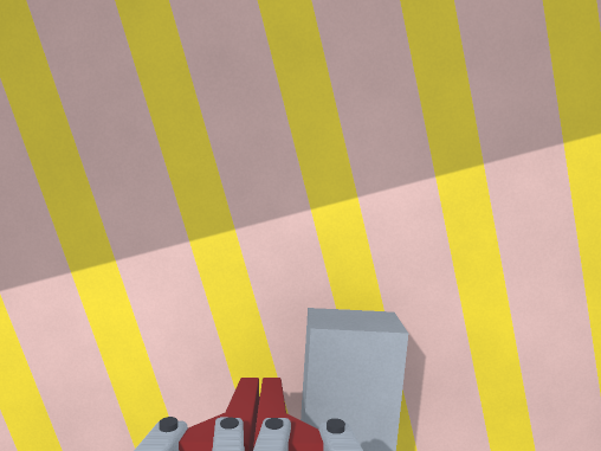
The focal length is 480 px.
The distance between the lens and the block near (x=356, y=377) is 0.14 meters.
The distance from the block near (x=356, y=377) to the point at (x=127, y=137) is 0.10 meters.
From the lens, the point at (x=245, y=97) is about 0.15 meters away.
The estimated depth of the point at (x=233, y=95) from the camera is 0.15 meters.
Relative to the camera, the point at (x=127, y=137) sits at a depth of 0.15 meters.
